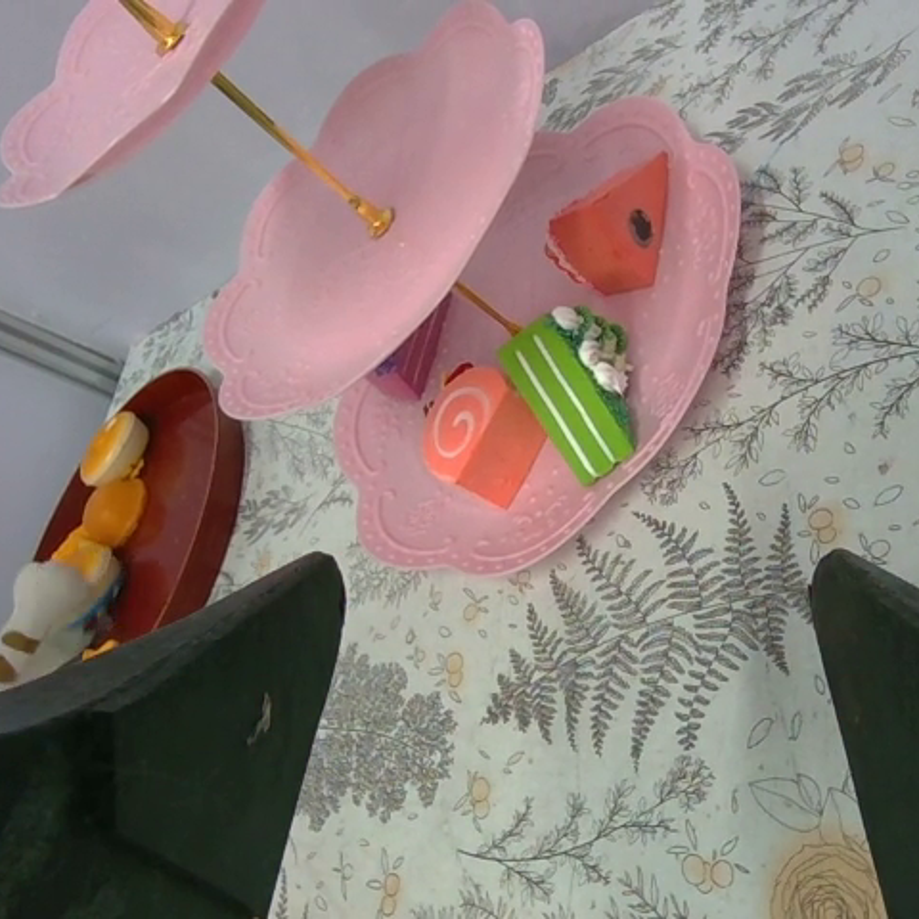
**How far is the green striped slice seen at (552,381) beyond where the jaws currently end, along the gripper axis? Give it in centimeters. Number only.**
17

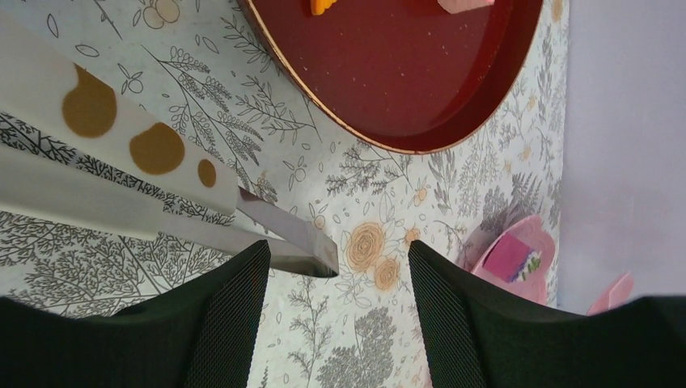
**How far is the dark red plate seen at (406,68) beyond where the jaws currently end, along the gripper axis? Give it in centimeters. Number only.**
15

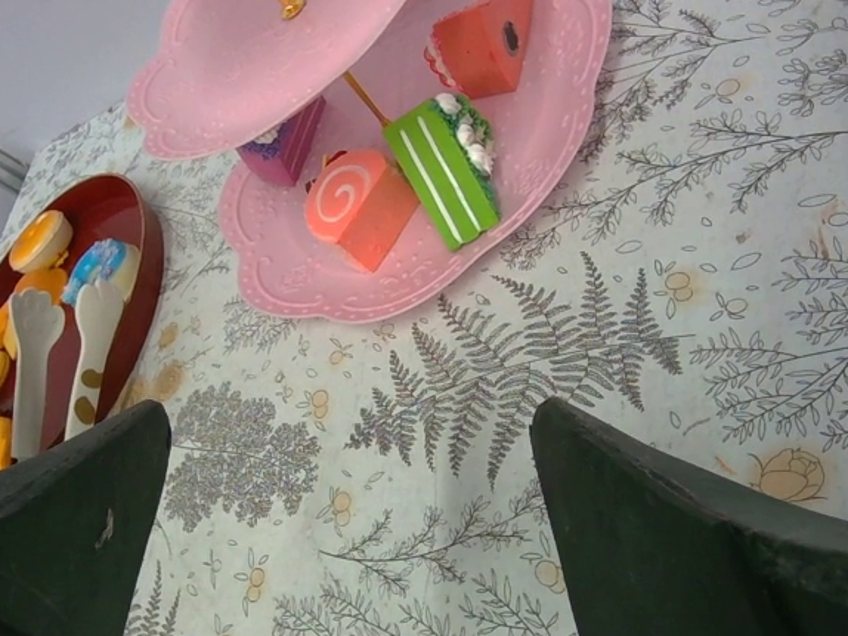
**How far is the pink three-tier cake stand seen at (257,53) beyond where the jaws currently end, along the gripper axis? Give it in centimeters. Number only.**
23

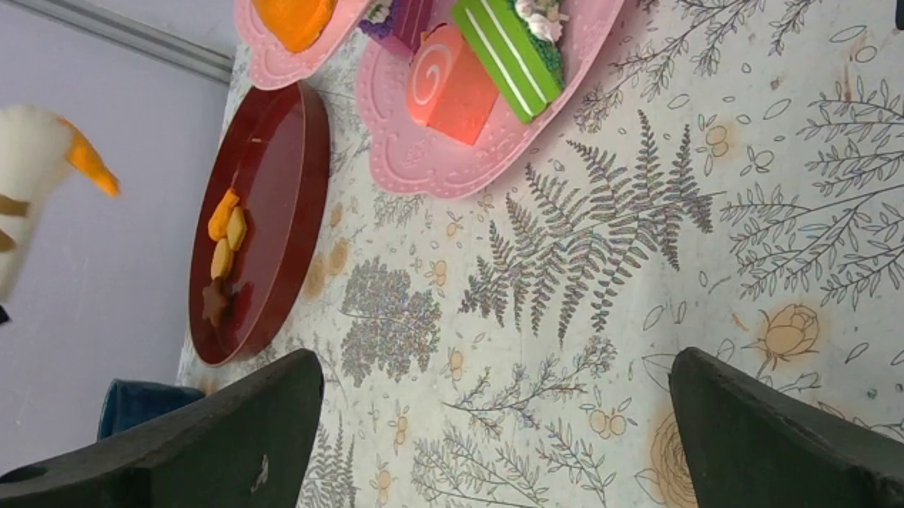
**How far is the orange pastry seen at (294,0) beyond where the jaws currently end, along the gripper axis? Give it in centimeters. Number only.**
22

